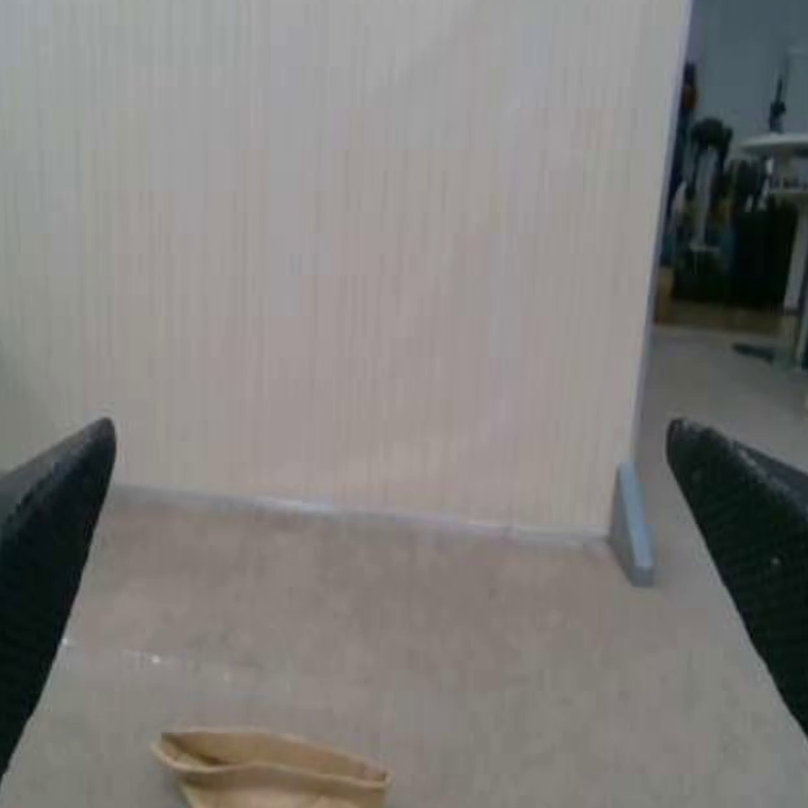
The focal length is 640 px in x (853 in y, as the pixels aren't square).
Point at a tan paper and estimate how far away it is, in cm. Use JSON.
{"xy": [253, 782], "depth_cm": 56.3}
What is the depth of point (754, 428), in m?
1.795
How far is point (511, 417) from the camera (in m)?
1.089
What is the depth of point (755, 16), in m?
5.331
